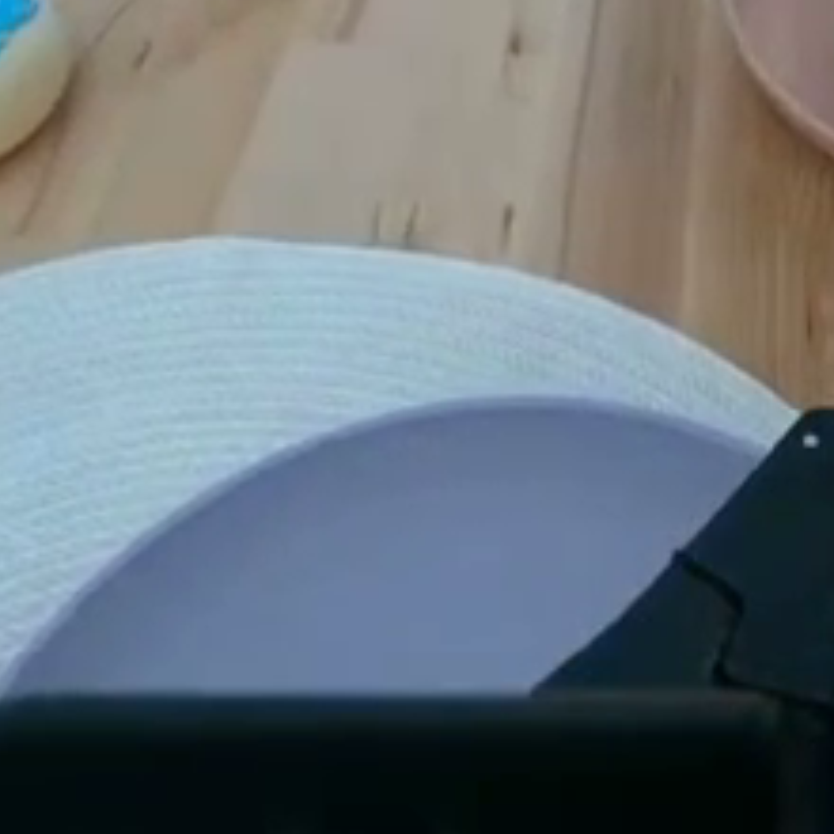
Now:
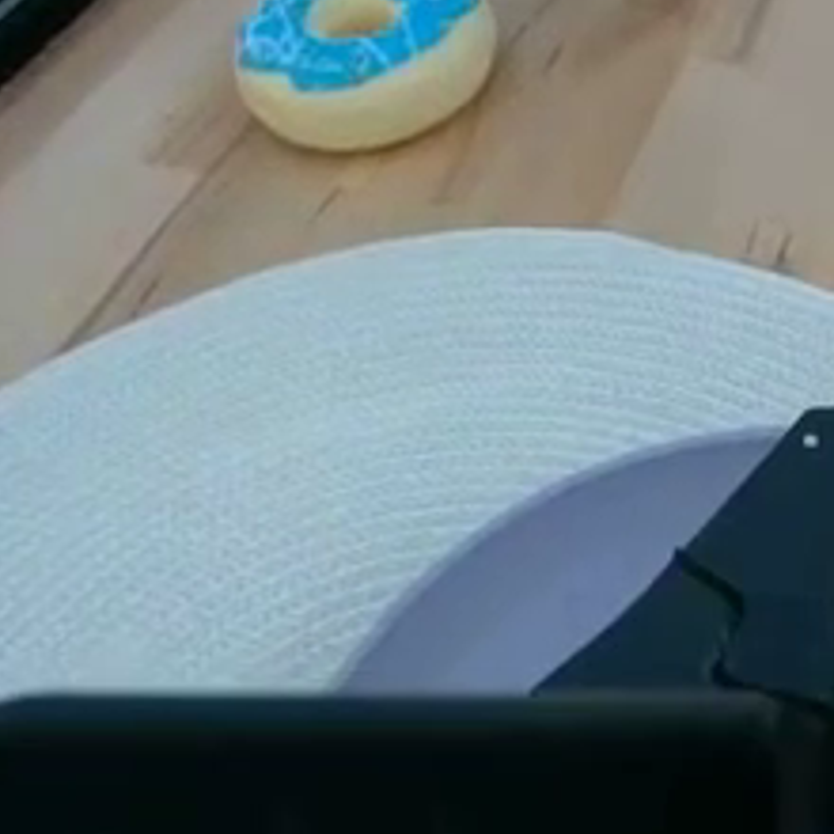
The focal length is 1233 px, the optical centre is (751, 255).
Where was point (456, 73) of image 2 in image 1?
[25, 90]
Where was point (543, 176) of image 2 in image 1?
[142, 188]
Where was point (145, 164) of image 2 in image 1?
out of view
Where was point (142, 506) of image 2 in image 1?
out of view
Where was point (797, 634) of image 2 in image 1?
on the gripper
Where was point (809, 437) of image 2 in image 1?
on the gripper
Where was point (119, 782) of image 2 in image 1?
on the gripper
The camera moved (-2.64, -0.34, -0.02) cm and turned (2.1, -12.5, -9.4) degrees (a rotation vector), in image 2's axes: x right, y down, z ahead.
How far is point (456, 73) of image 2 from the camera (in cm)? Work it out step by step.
In image 1: (25, 90)
Lens distortion: too large to triangulate
Estimated depth ~ 38.9 cm
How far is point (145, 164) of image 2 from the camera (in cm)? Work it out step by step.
In image 1: out of view, so can't triangulate
Estimated depth ~ 38.9 cm
